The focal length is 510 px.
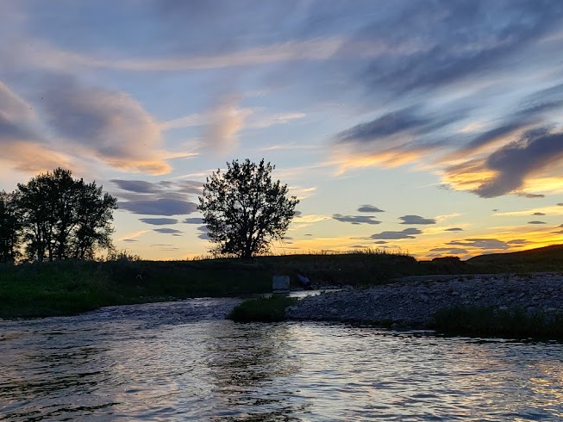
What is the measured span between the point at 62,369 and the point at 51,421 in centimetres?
649

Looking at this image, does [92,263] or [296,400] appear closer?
[296,400]

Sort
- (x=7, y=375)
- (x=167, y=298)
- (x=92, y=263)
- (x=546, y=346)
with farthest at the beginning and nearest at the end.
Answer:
(x=92, y=263)
(x=167, y=298)
(x=546, y=346)
(x=7, y=375)

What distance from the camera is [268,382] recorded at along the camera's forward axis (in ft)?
46.7

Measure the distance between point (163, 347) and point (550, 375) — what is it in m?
14.2

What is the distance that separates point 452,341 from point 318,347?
557cm

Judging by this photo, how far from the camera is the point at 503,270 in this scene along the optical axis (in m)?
65.7

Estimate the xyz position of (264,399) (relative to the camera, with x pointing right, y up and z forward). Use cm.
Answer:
(-43, -459, 1229)

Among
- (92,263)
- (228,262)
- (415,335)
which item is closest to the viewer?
(415,335)

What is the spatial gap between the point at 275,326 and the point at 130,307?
18.1 metres

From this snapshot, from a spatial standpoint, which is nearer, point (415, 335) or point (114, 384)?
point (114, 384)

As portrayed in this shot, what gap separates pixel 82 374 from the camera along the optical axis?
51.0ft

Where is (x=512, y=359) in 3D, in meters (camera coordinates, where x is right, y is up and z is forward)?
(7.47, -4.86, 16.91)

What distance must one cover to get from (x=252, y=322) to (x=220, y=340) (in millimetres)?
8456

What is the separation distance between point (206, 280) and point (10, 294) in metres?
25.2

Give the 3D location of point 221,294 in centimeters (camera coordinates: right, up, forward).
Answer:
(-687, -951, 5753)

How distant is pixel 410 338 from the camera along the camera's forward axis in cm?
2228

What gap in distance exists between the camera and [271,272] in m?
69.0

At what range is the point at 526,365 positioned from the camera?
1585 centimetres

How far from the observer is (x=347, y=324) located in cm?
2867

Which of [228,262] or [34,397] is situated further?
[228,262]

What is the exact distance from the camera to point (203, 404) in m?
11.7

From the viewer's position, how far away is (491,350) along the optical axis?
62.1 feet
